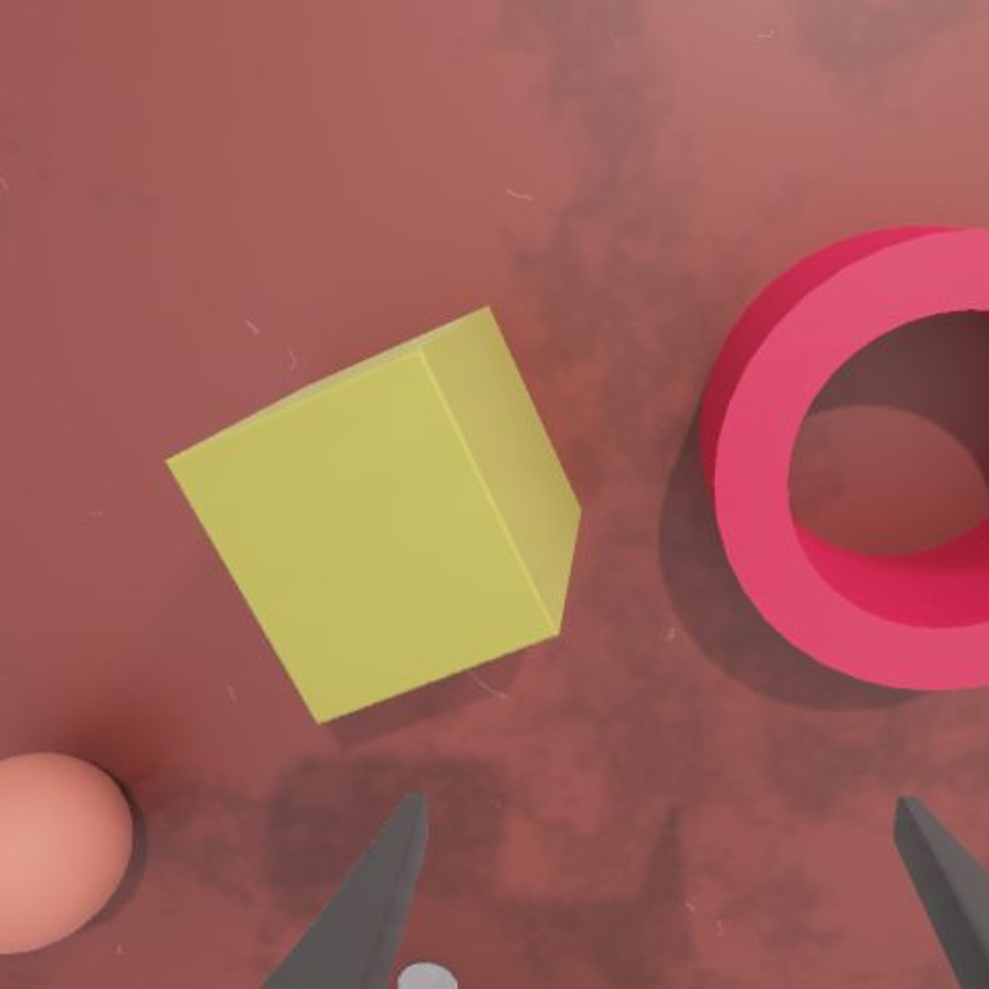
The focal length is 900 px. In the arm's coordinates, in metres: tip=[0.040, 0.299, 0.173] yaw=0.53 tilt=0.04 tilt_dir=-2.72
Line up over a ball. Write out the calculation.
Ball: at (21, 854)
Where the gripper would land: (648, 538)
Gap right in the picture ≈ -0.174 m
Gap up in the picture ≈ -0.079 m
Picture right, in the arm's axes = (cos(yaw), sin(yaw)) = (cos(0.53), sin(0.53)) = (0.863, 0.506)
Picture up, in the arm's axes = (-sin(yaw), cos(yaw)) = (-0.506, 0.863)
Move = gap right * picture right + gap up * picture up = -0.174 * (0.863, 0.506) + (-0.079) * (-0.506, 0.863) = (-0.110, -0.156) m
Target = tip + move = (0.040, 0.299) + (-0.110, -0.156) = (-0.070, 0.143) m
Distance to move = sqrt((-0.110)^2 + (-0.156)^2) = 0.191 m
Lined up already (within 0.02 m)? 0.191 >= 0.02, so no
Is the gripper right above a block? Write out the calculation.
Block: at (392, 518)
Where the gripper would land: (648, 538)
Gap right in the picture ≈ -0.052 m
Gap up in the picture ≈ 0.034 m
Picture right, in the arm's axes = (cos(yaw), sin(yaw)) = (cos(0.53), sin(0.53)) = (0.863, 0.506)
Picture up, in the arm's axes = (-sin(yaw), cos(yaw)) = (-0.506, 0.863)
Move = gap right * picture right + gap up * picture up = -0.052 * (0.863, 0.506) + 0.034 * (-0.506, 0.863) = (-0.062, 0.003) m
Target = tip + move = (0.040, 0.299) + (-0.062, 0.003) = (-0.022, 0.302) m
Distance to move = sqrt((-0.062)^2 + 0.003^2) = 0.062 m
Lined up (within 0.02 m)? 0.062 >= 0.02, so no
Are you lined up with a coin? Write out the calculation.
Coin: at (427, 975)
Where the gripper would land: (648, 538)
Gap right in the picture ≈ -0.074 m
Gap up in the picture ≈ -0.163 m
Picture right, in the arm's axes = (cos(yaw), sin(yaw)) = (cos(0.53), sin(0.53)) = (0.863, 0.506)
Picture up, in the arm's axes = (-sin(yaw), cos(yaw)) = (-0.506, 0.863)
Move = gap right * picture right + gap up * picture up = -0.074 * (0.863, 0.506) + (-0.163) * (-0.506, 0.863) = (0.019, -0.178) m
Target = tip + move = (0.040, 0.299) + (0.019, -0.178) = (0.059, 0.121) m
Distance to move = sqrt(0.019^2 + (-0.178)^2) = 0.179 m
Lined up (within 0.02 m)? 0.179 >= 0.02, so no
